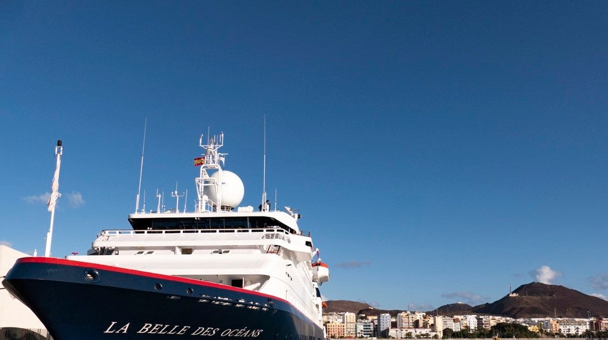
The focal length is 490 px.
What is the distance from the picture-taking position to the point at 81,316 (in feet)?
49.8

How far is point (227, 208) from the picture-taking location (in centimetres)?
3323

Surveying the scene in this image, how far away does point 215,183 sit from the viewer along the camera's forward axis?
1258 inches

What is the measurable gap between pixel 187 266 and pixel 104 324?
19.7 ft

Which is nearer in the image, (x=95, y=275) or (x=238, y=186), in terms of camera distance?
(x=95, y=275)

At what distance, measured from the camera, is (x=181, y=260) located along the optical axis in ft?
70.9

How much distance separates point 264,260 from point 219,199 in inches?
358

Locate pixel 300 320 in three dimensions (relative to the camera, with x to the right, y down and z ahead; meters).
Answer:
(-0.21, 8.08, 25.97)

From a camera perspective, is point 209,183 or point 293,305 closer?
point 293,305

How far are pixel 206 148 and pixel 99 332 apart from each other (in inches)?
713

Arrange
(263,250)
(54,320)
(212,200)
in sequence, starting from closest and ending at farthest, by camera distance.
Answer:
(54,320)
(263,250)
(212,200)

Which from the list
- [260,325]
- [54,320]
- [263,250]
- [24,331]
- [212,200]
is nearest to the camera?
[54,320]

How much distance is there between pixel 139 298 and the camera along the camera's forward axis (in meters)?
15.8

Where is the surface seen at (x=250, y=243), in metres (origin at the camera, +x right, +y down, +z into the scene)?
(-2.60, 3.59, 23.63)

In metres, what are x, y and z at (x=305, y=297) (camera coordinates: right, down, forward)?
(0.10, 8.42, 31.86)

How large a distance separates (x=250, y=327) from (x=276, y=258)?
3760 millimetres

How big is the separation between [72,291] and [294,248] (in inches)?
485

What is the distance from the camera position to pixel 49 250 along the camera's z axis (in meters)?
16.0

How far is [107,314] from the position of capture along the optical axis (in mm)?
15430

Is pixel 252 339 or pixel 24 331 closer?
pixel 252 339

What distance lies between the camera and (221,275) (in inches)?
841

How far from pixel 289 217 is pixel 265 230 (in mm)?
4750

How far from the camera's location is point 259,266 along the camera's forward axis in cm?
2148
